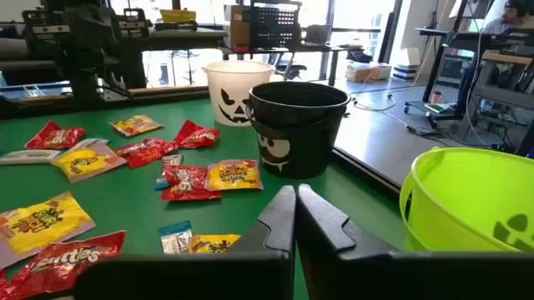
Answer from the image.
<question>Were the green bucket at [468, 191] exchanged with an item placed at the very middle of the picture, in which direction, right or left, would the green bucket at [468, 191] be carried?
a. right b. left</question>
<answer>b</answer>
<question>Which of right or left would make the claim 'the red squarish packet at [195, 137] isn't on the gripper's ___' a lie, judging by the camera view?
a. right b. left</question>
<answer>b</answer>
